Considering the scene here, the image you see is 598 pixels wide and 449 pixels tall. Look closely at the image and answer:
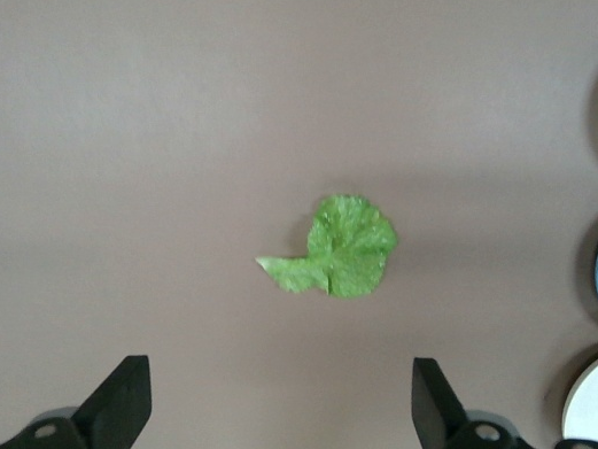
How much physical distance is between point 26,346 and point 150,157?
0.953 ft

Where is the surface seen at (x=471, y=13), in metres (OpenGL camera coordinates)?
(0.201, 0.246, -0.505)

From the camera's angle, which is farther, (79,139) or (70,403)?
(70,403)

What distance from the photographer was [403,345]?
58.6cm

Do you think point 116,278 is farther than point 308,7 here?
Yes

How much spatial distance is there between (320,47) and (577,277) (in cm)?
44.3

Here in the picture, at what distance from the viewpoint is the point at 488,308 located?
580 millimetres

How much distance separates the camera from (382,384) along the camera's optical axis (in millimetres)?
596

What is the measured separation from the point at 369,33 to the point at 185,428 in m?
0.553

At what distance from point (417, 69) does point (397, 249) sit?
0.219 m

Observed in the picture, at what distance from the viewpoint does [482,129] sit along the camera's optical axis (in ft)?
1.748

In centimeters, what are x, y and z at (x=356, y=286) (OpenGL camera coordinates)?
(7.2, -7.8, -56.0)

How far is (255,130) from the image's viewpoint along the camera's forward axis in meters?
0.525

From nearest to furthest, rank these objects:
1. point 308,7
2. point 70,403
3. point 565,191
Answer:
point 308,7, point 565,191, point 70,403

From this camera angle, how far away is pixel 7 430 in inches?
23.27

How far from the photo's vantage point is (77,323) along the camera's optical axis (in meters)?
0.565

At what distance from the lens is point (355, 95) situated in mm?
520

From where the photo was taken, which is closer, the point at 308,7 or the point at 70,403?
the point at 308,7

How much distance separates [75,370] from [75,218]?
19.9 centimetres

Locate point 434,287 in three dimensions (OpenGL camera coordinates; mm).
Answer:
(175, -81, -572)

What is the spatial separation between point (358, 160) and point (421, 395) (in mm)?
421

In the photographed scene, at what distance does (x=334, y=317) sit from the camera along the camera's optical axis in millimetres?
575

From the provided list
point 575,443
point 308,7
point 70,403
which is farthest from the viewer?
point 70,403
